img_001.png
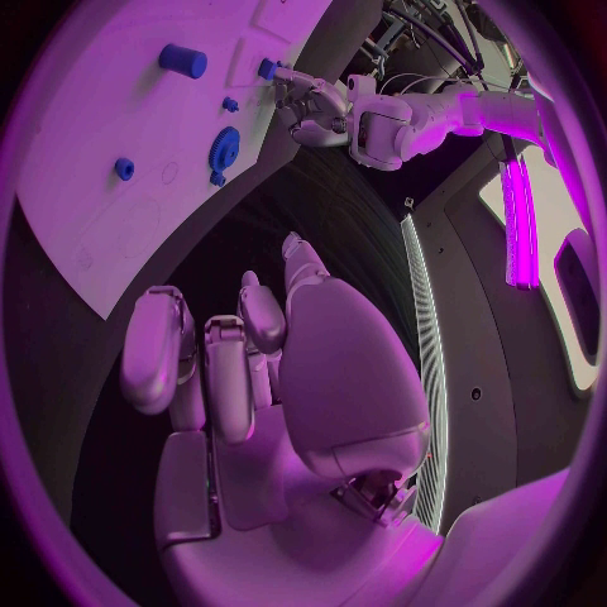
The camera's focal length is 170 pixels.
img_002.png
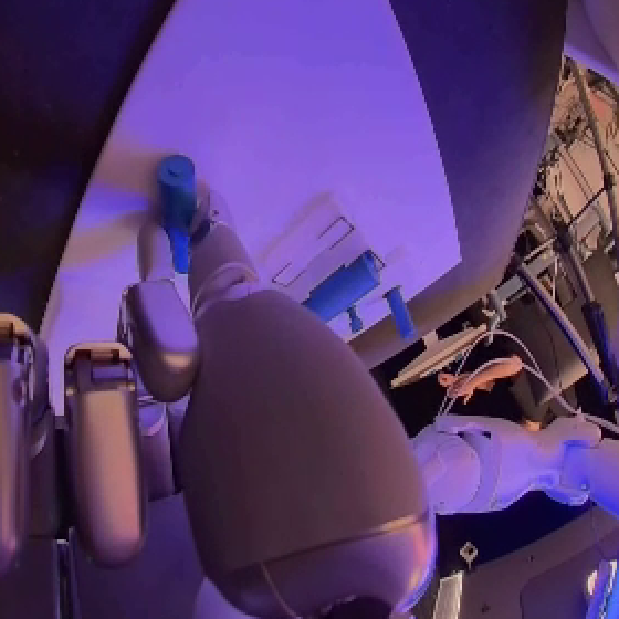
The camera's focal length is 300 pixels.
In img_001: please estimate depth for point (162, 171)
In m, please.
Point (162, 171) sits about 0.135 m away.
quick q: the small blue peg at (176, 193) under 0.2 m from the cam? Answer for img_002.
Yep.
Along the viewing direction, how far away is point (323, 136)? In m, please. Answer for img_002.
Somewhere near 0.132 m.
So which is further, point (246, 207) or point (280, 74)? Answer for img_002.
It would be point (246, 207).
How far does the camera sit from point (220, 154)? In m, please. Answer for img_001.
Close to 0.205 m.
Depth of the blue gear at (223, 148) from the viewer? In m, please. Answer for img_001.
0.201 m from the camera.
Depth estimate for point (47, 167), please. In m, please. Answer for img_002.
Approximately 0.077 m.
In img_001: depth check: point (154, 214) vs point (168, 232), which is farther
Point (168, 232) is further away.
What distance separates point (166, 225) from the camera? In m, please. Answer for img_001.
0.191 m, roughly.
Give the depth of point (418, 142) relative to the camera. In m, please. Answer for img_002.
I'd estimate 0.166 m.
